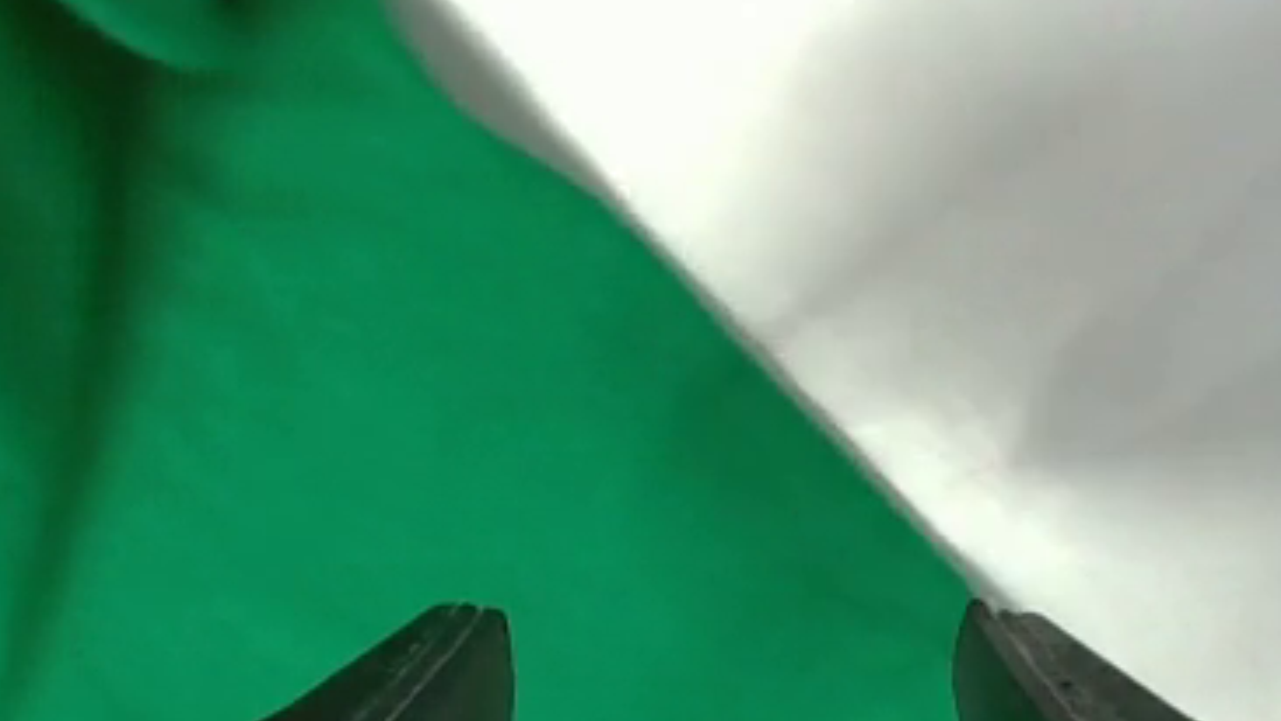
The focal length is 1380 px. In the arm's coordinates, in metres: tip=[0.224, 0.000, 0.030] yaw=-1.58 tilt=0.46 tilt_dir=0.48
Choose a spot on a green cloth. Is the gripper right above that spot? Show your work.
Green cloth: at (99, 344)
Spot straight below the gripper: (764, 492)
Error right in the picture ~ -0.093 m
Error up in the picture ~ 0.012 m
Picture right, in the arm's axes = (cos(yaw), sin(yaw)) = (cos(-1.58), sin(-1.58)) = (-0.009, -1.000)
Picture up, in the arm's axes = (-sin(yaw), cos(yaw)) = (1.000, -0.009)
Move = error right * picture right + error up * picture up = -0.093 * (-0.009, -1.000) + 0.012 * (1.000, -0.009) = (0.013, 0.093) m
Target = tip + move = (0.224, 0.000) + (0.013, 0.093) = (0.237, 0.093) m
Length of the move = sqrt(0.013**2 + 0.093**2) = 0.094 m
Lined up (within 0.02 m)? 0.094 >= 0.02, so no
